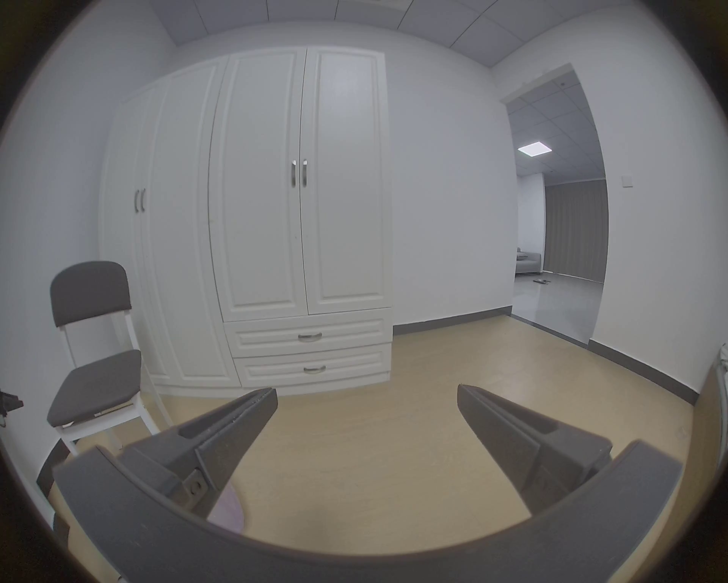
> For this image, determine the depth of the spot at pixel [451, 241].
1.566 m.
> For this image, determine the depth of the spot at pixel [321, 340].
0.895 m.
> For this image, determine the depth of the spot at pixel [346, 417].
0.809 m.
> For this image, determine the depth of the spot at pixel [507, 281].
1.830 m.
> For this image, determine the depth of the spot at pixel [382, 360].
1.002 m.
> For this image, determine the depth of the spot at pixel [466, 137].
1.380 m.
